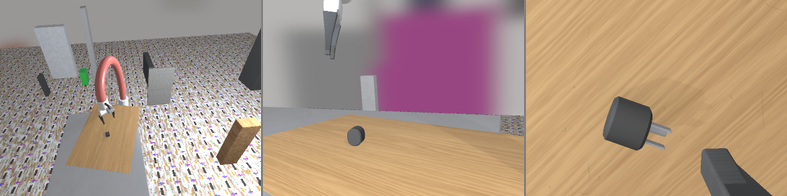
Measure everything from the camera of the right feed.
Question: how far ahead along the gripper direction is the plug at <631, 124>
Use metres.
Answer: About 0.133 m.

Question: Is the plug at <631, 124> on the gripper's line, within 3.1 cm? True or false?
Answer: false

